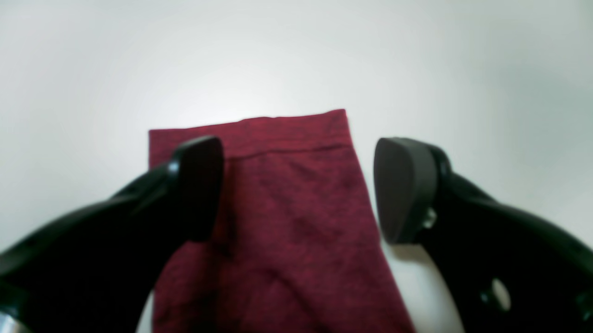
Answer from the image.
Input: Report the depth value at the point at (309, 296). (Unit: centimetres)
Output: Approximately 11.1 cm.
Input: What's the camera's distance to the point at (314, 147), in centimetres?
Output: Approximately 13.0 cm.
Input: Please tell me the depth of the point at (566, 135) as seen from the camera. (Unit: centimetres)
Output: Approximately 13.3 cm.
